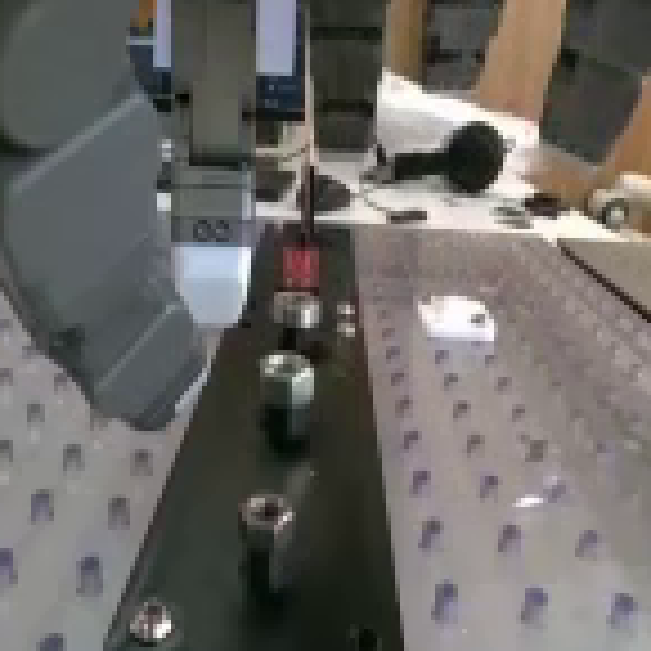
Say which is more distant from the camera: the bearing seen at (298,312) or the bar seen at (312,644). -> bearing
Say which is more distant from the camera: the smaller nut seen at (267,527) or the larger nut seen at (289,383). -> larger nut
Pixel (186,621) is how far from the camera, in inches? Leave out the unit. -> 5.8
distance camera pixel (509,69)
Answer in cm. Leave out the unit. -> 261.2
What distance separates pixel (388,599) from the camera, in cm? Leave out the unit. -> 15.8
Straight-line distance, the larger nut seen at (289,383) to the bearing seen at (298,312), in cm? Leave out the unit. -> 7.0
